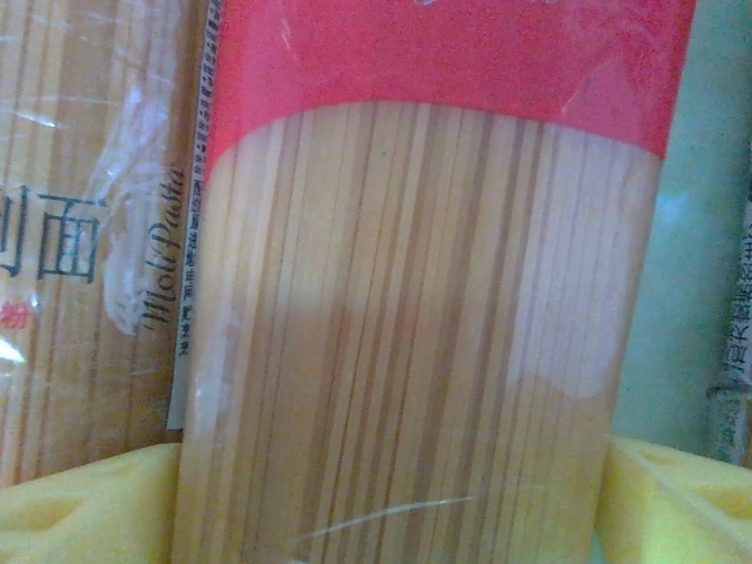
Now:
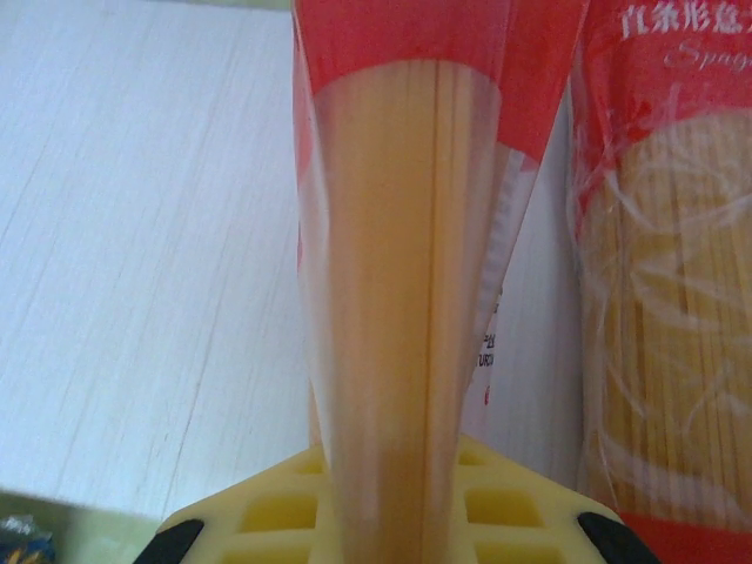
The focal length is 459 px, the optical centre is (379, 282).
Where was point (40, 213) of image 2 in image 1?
out of view
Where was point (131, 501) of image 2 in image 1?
out of view
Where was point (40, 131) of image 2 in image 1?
out of view
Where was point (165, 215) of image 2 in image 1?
out of view
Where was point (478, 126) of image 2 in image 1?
moved
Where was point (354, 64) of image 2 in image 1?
moved
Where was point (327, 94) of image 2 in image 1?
moved
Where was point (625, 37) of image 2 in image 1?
out of view
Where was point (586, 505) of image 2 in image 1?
on the gripper
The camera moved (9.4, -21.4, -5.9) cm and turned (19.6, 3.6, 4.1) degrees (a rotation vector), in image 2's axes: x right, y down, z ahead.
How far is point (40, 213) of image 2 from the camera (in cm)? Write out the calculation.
Match in image 1: out of view, so can't triangulate
Depth by eye ≈ 16.9 cm
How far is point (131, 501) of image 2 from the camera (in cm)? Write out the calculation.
Match in image 1: out of view, so can't triangulate
Depth by eye ≈ 13.8 cm
